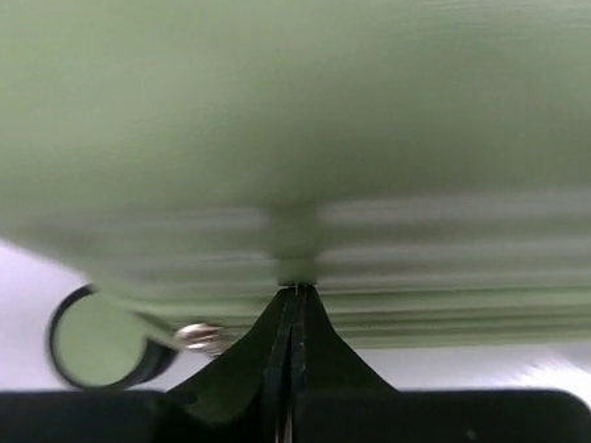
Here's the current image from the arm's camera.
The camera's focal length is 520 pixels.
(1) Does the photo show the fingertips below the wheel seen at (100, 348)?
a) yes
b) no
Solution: b
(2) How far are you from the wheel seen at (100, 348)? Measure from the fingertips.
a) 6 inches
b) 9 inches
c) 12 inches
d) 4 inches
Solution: a
